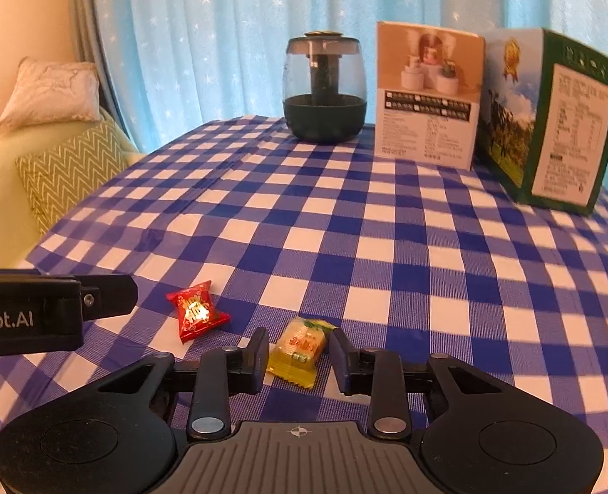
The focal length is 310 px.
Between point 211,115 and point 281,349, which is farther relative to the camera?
point 211,115

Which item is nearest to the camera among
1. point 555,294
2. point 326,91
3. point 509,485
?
point 509,485

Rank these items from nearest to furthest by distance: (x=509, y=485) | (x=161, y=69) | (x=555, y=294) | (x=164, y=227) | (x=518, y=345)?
(x=509, y=485) → (x=518, y=345) → (x=555, y=294) → (x=164, y=227) → (x=161, y=69)

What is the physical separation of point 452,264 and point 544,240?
123 millimetres

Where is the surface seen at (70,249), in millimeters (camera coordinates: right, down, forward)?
(-246, -1, 261)

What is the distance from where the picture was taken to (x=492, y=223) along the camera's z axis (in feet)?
0.85

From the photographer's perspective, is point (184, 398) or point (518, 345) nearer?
point (184, 398)

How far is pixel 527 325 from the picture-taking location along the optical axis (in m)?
0.17

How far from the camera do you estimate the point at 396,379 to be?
74 mm

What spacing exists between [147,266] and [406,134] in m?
0.34

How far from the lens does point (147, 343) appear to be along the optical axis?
17.5cm

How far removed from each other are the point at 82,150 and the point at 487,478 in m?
1.20

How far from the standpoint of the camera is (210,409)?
60 millimetres

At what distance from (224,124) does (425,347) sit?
0.56m

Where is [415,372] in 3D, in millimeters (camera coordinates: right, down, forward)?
(33, 37, 83)

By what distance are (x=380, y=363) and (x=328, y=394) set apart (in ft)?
0.26

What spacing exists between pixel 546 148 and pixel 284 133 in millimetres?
384

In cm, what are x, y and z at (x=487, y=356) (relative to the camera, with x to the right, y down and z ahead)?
(11.1, 6.4, 15.6)

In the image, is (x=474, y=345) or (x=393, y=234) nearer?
(x=474, y=345)

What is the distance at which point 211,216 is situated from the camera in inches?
11.21

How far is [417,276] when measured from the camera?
0.21m

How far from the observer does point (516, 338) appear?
0.531 feet

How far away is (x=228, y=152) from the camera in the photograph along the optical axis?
1.404 feet
